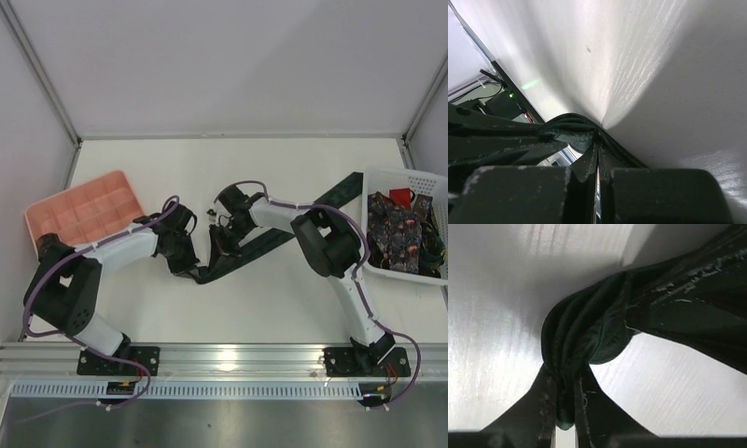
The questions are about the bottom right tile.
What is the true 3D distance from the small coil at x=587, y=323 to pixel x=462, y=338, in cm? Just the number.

5.0

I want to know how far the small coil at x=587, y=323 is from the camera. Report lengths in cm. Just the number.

14.1

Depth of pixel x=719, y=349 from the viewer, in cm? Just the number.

14.2

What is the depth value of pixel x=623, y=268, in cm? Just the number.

14.8

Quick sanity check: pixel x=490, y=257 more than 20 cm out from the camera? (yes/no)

no

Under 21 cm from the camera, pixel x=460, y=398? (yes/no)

yes

